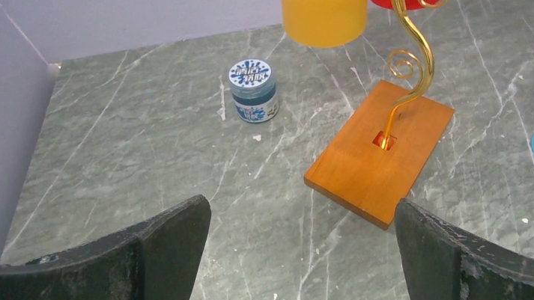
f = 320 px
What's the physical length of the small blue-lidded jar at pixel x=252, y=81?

90 millimeters.

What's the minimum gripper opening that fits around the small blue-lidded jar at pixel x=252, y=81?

59 millimeters.

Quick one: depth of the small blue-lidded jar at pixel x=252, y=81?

435 millimeters.

